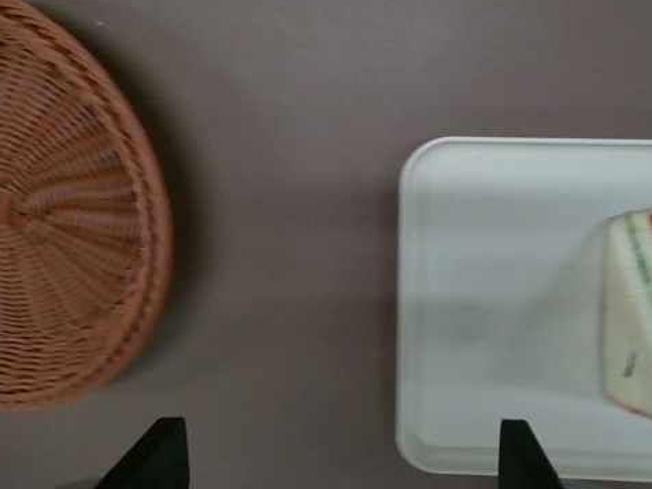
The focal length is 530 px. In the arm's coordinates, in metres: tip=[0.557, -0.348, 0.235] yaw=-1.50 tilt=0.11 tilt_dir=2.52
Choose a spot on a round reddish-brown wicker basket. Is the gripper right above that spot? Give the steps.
Round reddish-brown wicker basket: at (59, 214)
Spot straight below the gripper: (391, 246)
Error right in the picture ≈ -0.241 m
Error up in the picture ≈ 0.027 m
Picture right, in the arm's axes = (cos(yaw), sin(yaw)) = (cos(-1.50), sin(-1.50)) = (0.071, -0.997)
Picture up, in the arm's axes = (-sin(yaw), cos(yaw)) = (0.997, 0.071)
Move = error right * picture right + error up * picture up = -0.241 * (0.071, -0.997) + 0.027 * (0.997, 0.071) = (0.010, 0.242) m
Goal = tip + move = (0.557, -0.348) + (0.010, 0.242) = (0.567, -0.106) m
Length of the move = sqrt(0.010^2 + 0.242^2) = 0.242 m
Lined up (within 0.02 m)? 0.242 >= 0.02, so no
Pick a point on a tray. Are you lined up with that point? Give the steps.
Tray: at (503, 217)
Spot straight below the gripper: (391, 246)
Error right in the picture ≈ 0.079 m
Error up in the picture ≈ 0.022 m
Picture right, in the arm's axes = (cos(yaw), sin(yaw)) = (cos(-1.50), sin(-1.50)) = (0.071, -0.997)
Picture up, in the arm's axes = (-sin(yaw), cos(yaw)) = (0.997, 0.071)
Move = error right * picture right + error up * picture up = 0.079 * (0.071, -0.997) + 0.022 * (0.997, 0.071) = (0.028, -0.077) m
Goal = tip + move = (0.557, -0.348) + (0.028, -0.077) = (0.585, -0.425) m
Length of the move = sqrt(0.028^2 + (-0.077)^2) = 0.082 m
Lined up (within 0.02 m)? 0.082 >= 0.02, so no
